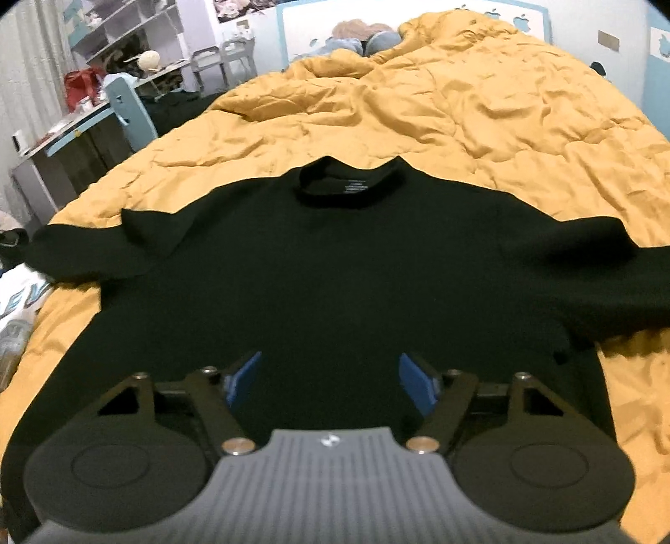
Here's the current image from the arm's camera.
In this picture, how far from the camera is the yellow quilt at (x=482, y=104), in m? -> 0.491m
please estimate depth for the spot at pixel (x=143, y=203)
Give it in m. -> 0.490m
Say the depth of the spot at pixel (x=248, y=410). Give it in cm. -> 22.0cm
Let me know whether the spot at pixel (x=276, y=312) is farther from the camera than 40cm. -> no
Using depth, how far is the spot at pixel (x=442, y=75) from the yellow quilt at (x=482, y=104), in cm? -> 13.0cm
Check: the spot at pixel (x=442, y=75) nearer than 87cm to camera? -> yes
